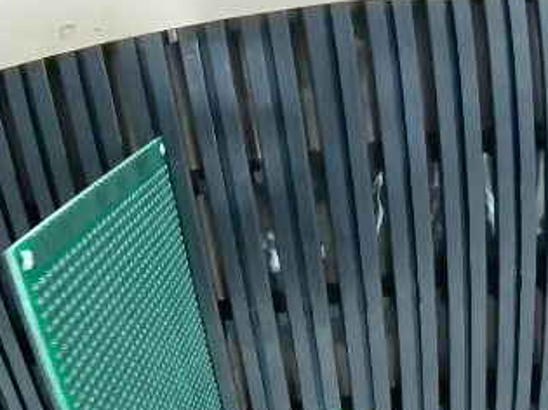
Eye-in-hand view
Measured from the camera, the black slotted rack seen at (487,214) is 17.5 centimeters away.
From the look of it, the surface at (40,186) is 16.5 centimeters from the camera.
As the crow flies, the surface at (477,9) to the surface at (242,324) is 11.0 centimeters.
